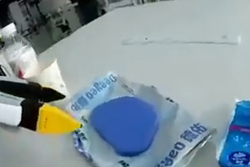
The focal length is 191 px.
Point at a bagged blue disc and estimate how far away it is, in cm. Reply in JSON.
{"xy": [129, 126], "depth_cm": 22.9}
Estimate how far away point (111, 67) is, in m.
0.400
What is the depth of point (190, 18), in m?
0.554
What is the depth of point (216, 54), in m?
0.334
